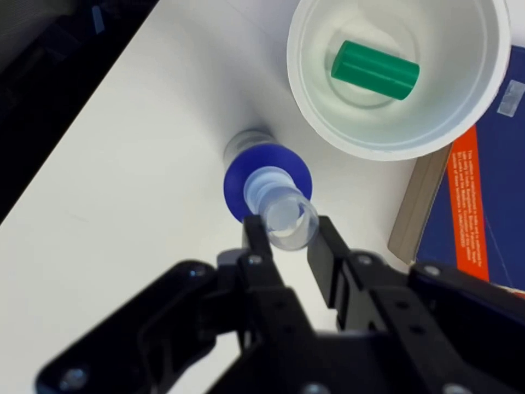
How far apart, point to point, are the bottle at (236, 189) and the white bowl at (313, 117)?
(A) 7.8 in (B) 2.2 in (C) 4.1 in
C
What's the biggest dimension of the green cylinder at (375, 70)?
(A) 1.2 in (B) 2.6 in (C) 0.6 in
B
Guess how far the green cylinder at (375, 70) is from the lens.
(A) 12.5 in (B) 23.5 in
A
